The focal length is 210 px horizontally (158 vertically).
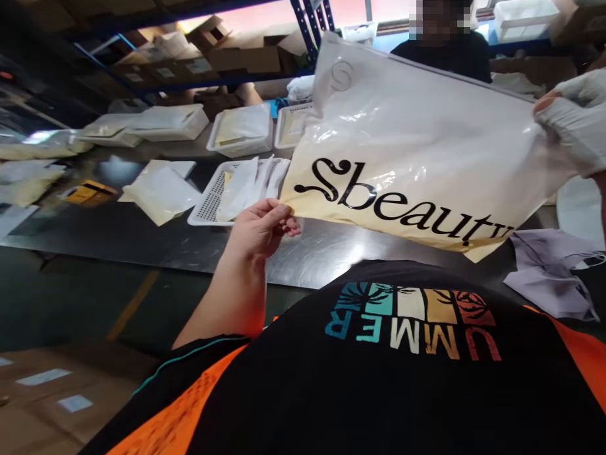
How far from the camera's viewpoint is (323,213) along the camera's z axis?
287mm

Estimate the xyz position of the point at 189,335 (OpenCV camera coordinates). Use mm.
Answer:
(-150, 198, 340)

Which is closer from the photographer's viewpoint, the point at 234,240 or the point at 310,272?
the point at 234,240

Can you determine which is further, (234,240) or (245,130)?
(245,130)

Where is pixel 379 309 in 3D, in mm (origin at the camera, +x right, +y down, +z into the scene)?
(80, 115, 209)

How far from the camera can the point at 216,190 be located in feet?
3.284

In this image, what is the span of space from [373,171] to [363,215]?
0.236ft

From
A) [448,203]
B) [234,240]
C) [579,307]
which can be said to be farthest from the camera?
[579,307]

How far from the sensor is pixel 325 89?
218 millimetres

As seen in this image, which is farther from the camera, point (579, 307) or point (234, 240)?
point (579, 307)

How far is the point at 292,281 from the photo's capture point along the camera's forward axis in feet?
2.455

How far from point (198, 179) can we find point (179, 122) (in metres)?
0.521

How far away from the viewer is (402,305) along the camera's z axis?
20.9cm

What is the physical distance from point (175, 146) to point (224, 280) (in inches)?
63.00

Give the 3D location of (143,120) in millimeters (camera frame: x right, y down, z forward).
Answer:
(-850, -783, 1416)

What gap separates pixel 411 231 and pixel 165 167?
4.617ft

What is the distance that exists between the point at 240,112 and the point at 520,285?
150.9cm

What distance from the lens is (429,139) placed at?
204 millimetres

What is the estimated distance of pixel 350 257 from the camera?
71.8 centimetres

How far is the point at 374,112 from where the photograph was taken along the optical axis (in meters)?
0.217

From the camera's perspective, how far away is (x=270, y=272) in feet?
2.623

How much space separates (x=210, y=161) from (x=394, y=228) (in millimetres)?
1687

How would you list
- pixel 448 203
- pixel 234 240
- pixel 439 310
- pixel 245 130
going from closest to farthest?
1. pixel 439 310
2. pixel 448 203
3. pixel 234 240
4. pixel 245 130
